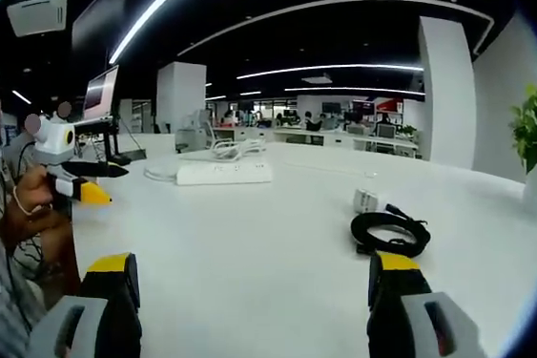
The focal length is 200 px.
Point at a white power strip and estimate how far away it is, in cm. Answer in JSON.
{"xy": [245, 171], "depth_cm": 42.4}
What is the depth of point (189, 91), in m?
4.275
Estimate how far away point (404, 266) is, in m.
0.069
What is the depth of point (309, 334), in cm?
9.7
